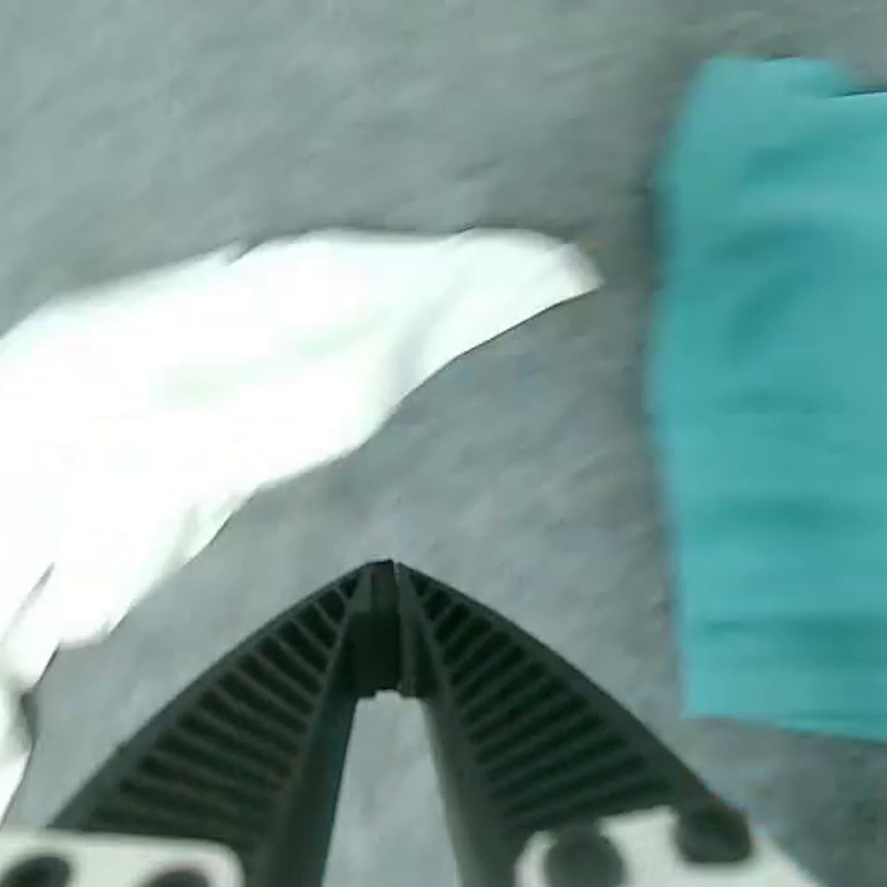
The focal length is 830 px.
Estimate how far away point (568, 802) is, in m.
0.083
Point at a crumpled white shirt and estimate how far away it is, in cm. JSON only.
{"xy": [222, 407], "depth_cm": 24.0}
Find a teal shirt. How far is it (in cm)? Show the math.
Pixel: (834, 407)
Edge pixels: (843, 72), (843, 734)
Apparent size = 734 - 72 = 662 px
True size: about 21.1 cm
Depth = focal length * true size / apparent size = 830 * 21.1 / 662 = 26.5 cm
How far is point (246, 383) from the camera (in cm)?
24.6
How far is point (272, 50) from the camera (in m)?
0.292
